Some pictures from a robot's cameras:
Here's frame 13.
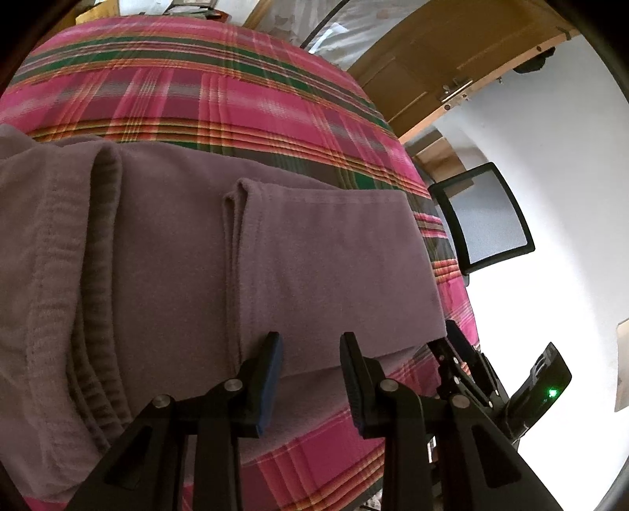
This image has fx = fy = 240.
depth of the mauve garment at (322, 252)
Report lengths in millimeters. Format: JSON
{"result_mm": 147}
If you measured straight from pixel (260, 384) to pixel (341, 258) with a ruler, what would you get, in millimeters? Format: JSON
{"result_mm": 97}
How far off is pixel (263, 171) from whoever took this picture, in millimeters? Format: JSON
{"result_mm": 148}
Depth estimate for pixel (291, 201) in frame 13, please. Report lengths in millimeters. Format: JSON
{"result_mm": 139}
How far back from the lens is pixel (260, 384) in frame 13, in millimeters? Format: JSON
{"result_mm": 80}
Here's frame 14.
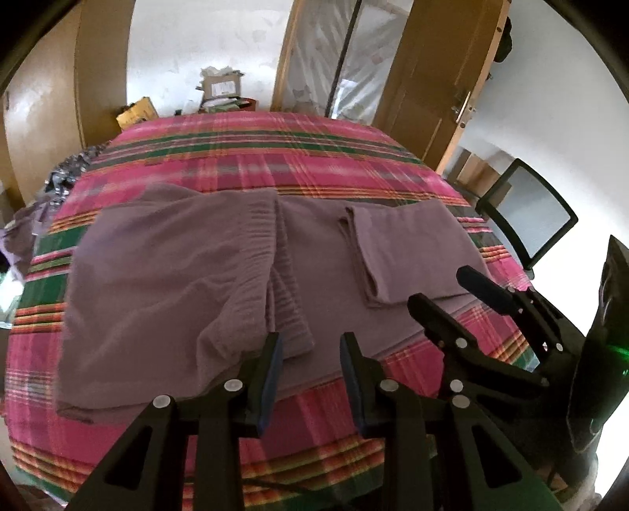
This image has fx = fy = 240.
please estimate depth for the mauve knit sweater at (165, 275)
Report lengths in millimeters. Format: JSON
{"result_mm": 159}
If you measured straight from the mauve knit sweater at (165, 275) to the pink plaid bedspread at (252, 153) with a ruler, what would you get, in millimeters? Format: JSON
{"result_mm": 279}
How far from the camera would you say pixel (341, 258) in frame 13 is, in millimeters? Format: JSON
{"result_mm": 154}
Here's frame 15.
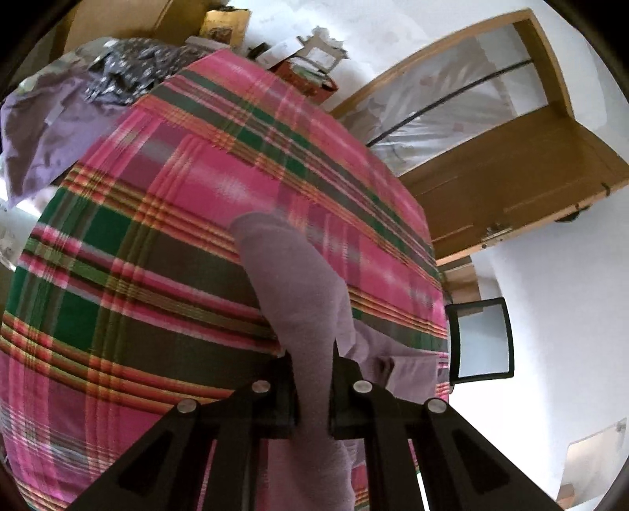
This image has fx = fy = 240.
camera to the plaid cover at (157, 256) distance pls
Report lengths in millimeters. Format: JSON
{"result_mm": 168}
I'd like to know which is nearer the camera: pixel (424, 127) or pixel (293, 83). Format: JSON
{"result": "pixel (293, 83)"}
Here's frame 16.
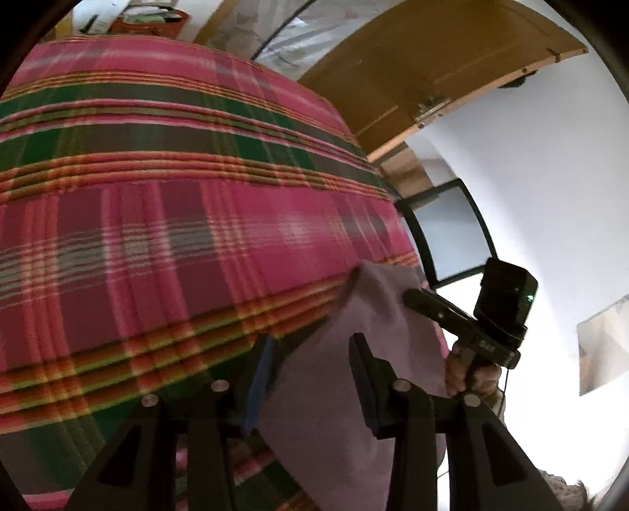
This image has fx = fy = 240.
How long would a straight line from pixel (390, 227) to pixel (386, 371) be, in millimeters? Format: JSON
{"result_mm": 333}
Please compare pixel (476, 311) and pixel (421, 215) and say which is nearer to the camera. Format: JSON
{"result": "pixel (476, 311)"}
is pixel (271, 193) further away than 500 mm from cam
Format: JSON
{"result": false}
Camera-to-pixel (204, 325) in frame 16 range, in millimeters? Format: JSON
{"result_mm": 132}
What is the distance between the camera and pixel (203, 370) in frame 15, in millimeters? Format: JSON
{"result_mm": 168}
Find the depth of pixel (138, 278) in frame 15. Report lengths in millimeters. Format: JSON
{"result_mm": 152}
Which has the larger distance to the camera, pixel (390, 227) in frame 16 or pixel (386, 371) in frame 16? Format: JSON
{"result": "pixel (390, 227) in frame 16"}
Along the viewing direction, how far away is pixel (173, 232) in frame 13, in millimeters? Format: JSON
{"result_mm": 106}
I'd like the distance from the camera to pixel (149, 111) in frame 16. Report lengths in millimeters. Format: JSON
{"result_mm": 139}
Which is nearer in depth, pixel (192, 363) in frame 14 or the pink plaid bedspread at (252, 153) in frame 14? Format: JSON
{"result": "pixel (192, 363) in frame 14"}
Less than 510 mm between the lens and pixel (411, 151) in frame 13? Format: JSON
{"result": false}
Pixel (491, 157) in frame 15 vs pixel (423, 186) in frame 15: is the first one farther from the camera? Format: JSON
{"result": false}
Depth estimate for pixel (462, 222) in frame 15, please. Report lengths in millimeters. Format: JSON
{"result_mm": 1076}
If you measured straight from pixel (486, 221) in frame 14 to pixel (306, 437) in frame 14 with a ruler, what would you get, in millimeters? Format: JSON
{"result_mm": 1254}
